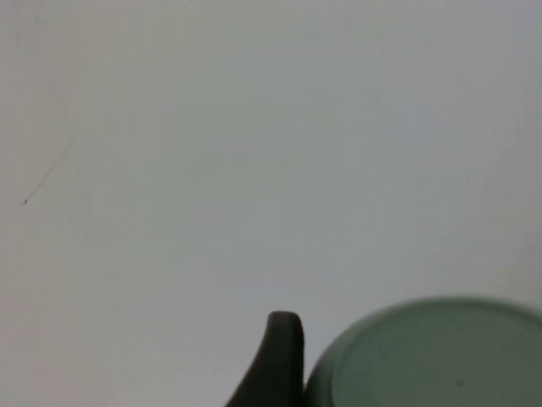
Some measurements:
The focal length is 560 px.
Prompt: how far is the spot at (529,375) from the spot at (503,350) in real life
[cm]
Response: Roughly 0.7 cm

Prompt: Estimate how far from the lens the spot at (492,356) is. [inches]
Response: Roughly 3.7 in

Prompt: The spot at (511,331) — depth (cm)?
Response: Roughly 10.6 cm

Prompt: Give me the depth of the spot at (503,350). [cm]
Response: Roughly 9.7 cm

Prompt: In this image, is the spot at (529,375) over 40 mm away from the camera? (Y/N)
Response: Y

